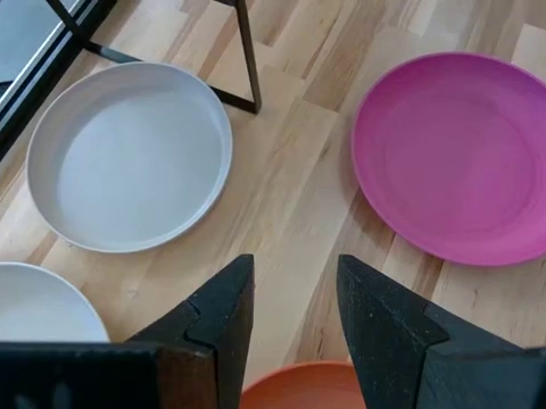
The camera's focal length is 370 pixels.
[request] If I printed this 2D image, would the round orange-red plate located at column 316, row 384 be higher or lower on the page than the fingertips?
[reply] Lower
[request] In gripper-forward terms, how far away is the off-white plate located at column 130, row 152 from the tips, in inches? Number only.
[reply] 9.8
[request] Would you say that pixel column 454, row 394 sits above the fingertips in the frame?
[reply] No
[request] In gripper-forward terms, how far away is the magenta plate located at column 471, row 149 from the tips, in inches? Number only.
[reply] 9.2
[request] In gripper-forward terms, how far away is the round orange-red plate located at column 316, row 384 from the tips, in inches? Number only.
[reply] 4.4
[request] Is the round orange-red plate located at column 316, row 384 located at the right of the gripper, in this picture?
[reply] Yes
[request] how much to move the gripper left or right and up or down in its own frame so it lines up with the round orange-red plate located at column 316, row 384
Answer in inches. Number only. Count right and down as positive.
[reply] 1.0, 6.3
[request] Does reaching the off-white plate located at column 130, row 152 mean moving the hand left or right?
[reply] left
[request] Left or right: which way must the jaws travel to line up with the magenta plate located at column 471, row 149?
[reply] right
